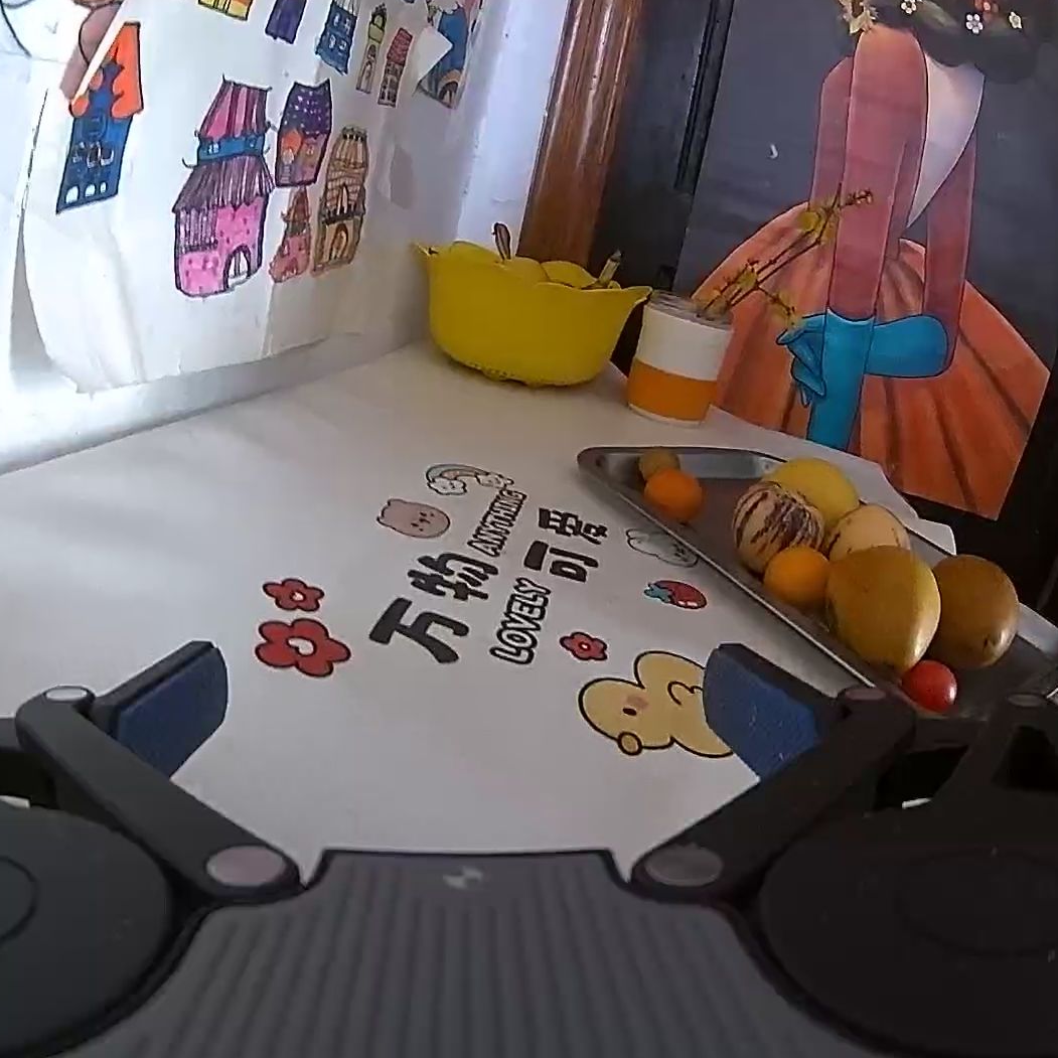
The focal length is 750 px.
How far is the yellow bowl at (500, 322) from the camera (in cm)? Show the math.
Real size ≈ 16.3 cm
Edge pixels: (429, 303), (616, 341)
Size in the image = √((616 − 429)² + (341 − 303)²) = 191 px
Distance from the camera = focal length × real size / size in the image = 750 × 16.3 / 191 = 64.0 cm
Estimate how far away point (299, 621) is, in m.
0.24
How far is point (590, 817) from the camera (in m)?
0.18
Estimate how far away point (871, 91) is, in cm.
79.1
